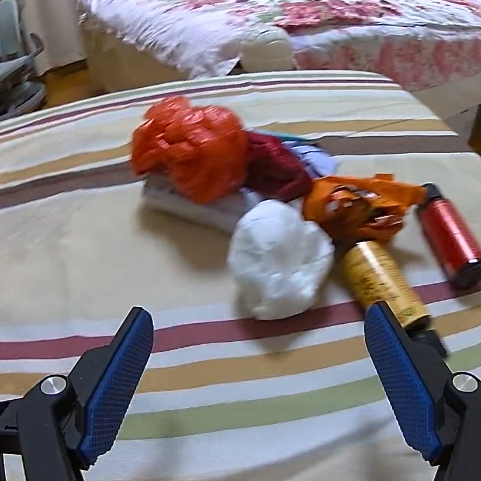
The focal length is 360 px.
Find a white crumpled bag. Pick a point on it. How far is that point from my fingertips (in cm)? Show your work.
Where the fingertips would meet: at (257, 314), depth ≈ 13.1 cm
White crumpled bag: at (280, 264), depth ≈ 15.3 cm
Forward = object depth − fingertip depth = 15.3 − 13.1 = 2.2 cm
Right of the fingertips ≈ 1.0 cm
Down from the fingertips ≈ -1.6 cm
Straight-line distance = √(forward² + right² + down²) = √(2.2² + 1.0² + (-1.6)²) = 2.9 cm
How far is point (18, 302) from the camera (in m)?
0.168
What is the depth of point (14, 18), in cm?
157.6
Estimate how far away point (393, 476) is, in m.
0.107
